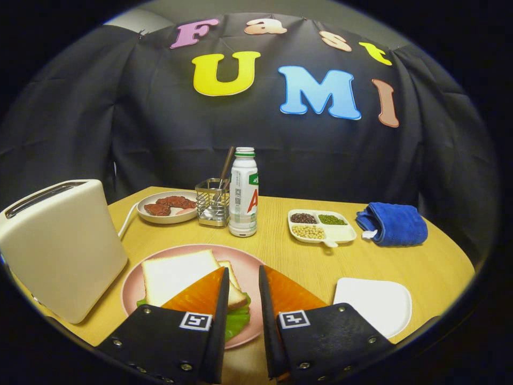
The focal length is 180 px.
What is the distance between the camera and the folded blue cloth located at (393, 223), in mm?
That's 297 millimeters.
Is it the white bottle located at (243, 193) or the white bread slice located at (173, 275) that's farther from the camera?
The white bottle is further.
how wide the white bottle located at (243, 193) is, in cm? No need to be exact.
Maybe 6 centimeters.
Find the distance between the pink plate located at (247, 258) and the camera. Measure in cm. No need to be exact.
The depth is 27 centimeters.
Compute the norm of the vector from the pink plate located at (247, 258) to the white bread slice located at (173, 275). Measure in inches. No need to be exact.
Roughly 6 inches.
